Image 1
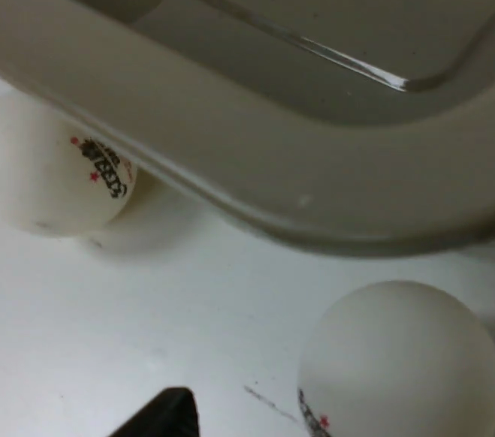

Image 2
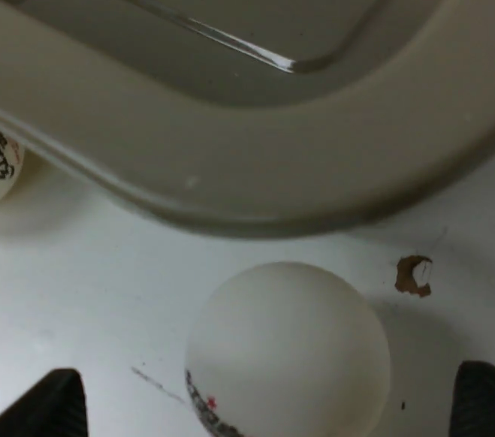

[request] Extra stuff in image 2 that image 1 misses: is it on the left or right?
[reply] Right.
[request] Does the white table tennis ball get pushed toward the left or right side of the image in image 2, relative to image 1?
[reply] Left.
